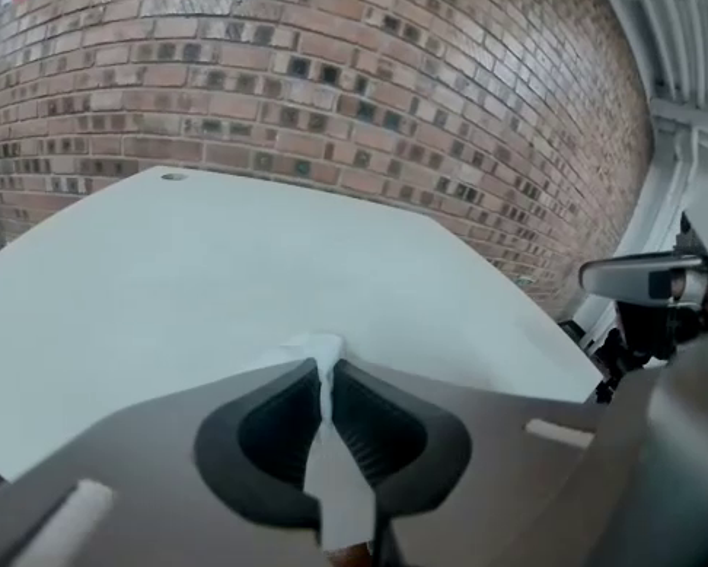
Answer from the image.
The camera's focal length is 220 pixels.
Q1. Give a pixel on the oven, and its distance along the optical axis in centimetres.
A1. Can't see any oven.

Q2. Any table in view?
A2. Yes.

